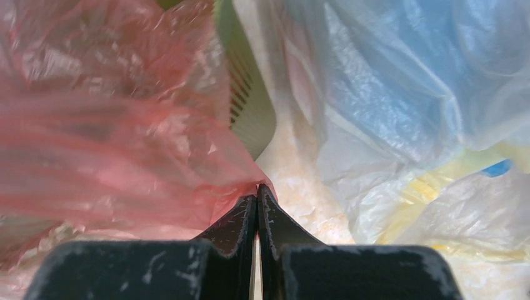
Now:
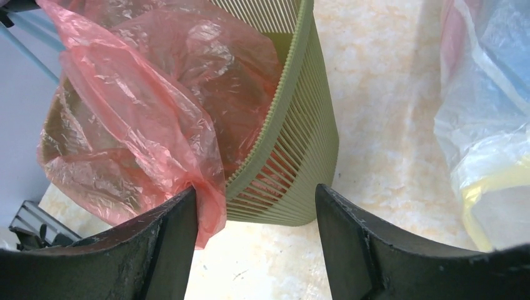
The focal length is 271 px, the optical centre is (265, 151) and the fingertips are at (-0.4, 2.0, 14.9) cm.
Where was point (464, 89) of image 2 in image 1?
[332, 141]
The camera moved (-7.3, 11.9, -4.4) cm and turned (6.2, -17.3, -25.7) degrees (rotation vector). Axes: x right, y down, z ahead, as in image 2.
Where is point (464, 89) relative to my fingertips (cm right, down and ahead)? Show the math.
In image 1: (332, 141)
Lens distortion: small
With the camera's turn undone = (332, 141) rotated by (-6.2, 17.3, 25.7) degrees = (417, 225)
Parallax in y = 225 - 89 = 136 px
Pixels from centre = 225 - 151 = 74 px
Depth = (focal length * move down - pixels from centre * move ahead) / parallax = (271 * 11.9 - 74 * (-4.4)) / 136 = (3224.9 - (-325.6)) / 136 = 3550.5 / 136 = 26.1 cm
Right of the camera ~ 19.5 cm
Down from the camera ~ -6.1 cm
From the fingertips = (right, down, depth) - fingertips = (19.5, -6.1, 26.1) - (-0.4, 2.0, 14.9) = (19.9, -8.1, 11.2) cm
If I closed now, would that point be between the fingertips? no
